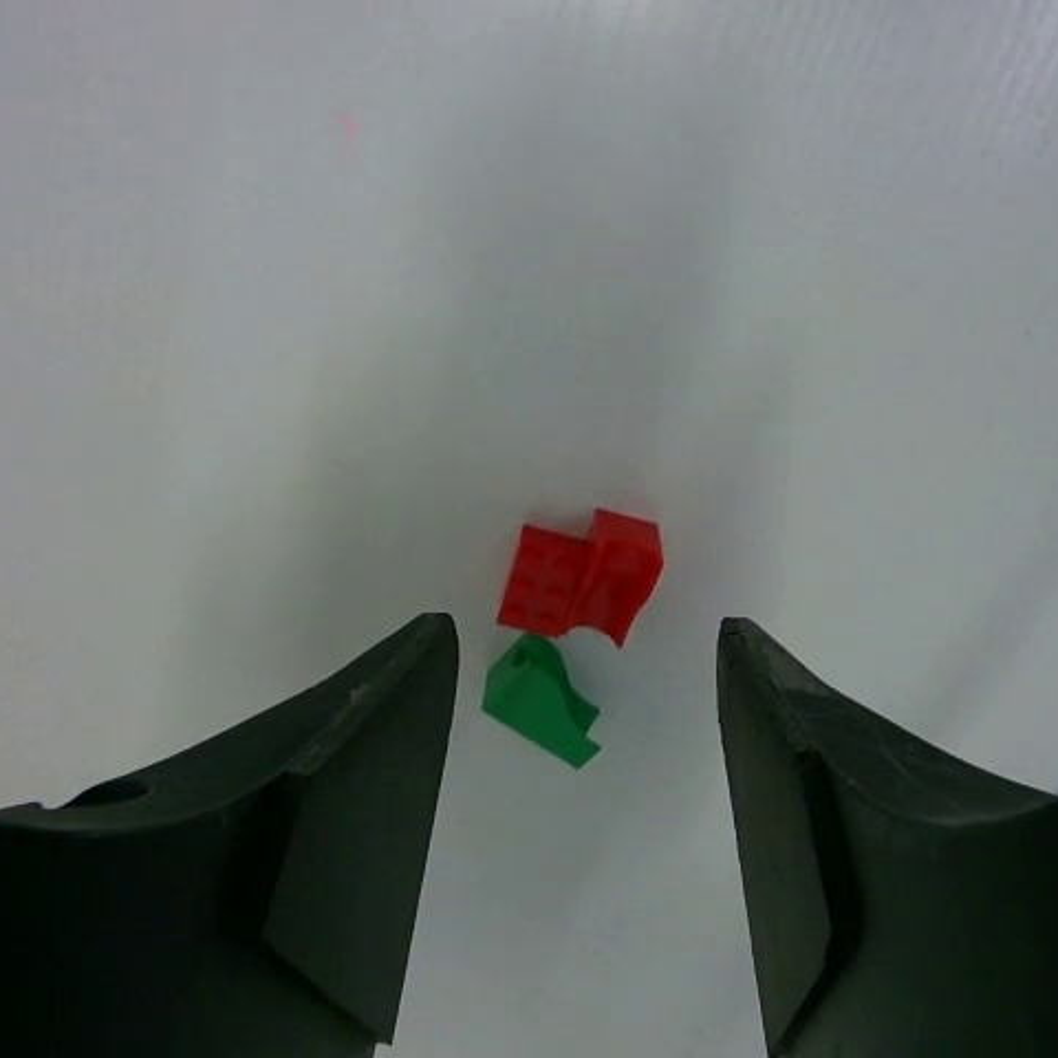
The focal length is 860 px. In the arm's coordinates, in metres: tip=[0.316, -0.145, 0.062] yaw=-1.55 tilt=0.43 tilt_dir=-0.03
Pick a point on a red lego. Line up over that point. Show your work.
Red lego: at (569, 583)
Spot straight below the gripper: (587, 494)
Offset right in the image ≈ -0.005 m
Offset up in the image ≈ -0.021 m
Image right, in the arm's axes = (cos(yaw), sin(yaw)) = (cos(-1.55), sin(-1.55)) = (0.021, -1.000)
Image up, in the arm's axes = (-sin(yaw), cos(yaw)) = (1.000, 0.021)
Move = offset right * image right + offset up * image up = -0.005 * (0.021, -1.000) + (-0.021) * (1.000, 0.021) = (-0.021, 0.005) m
Goal = tip + move = (0.316, -0.145) + (-0.021, 0.005) = (0.295, -0.140) m
Length of the move = sqrt((-0.021)^2 + 0.005^2) = 0.022 m
Lined up before the move (within 0.02 m)? 0.022 >= 0.02, so no
